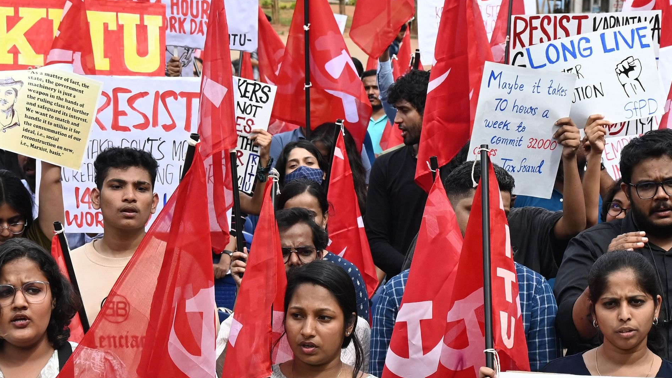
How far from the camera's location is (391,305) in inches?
223

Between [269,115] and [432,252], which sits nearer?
[432,252]

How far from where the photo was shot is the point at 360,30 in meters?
10.4

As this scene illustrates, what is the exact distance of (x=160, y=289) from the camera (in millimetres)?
4786

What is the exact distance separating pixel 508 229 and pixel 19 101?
8.63 feet

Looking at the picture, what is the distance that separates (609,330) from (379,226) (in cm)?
337

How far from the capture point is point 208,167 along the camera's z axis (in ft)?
23.9

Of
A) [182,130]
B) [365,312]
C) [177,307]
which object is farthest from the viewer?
[182,130]

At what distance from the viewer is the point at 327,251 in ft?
23.6

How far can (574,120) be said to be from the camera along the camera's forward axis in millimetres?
7424

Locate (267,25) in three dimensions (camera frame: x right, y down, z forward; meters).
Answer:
(-0.55, -1.29, 11.02)

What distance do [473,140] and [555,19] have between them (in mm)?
2003

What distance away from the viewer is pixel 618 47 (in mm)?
7607

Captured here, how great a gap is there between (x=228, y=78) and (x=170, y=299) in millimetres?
3127

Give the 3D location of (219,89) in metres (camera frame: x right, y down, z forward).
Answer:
(-0.65, -0.55, 7.74)

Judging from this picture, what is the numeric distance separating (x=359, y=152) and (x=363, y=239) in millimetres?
2144

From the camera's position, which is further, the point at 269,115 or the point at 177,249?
the point at 269,115

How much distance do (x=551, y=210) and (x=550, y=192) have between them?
0.70m

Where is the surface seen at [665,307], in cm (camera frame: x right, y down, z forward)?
(128, 46, 533)

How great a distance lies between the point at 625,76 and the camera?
754 centimetres

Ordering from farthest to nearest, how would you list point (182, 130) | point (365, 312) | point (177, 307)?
1. point (182, 130)
2. point (365, 312)
3. point (177, 307)

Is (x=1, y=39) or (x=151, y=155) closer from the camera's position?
(x=151, y=155)

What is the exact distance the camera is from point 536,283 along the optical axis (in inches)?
217
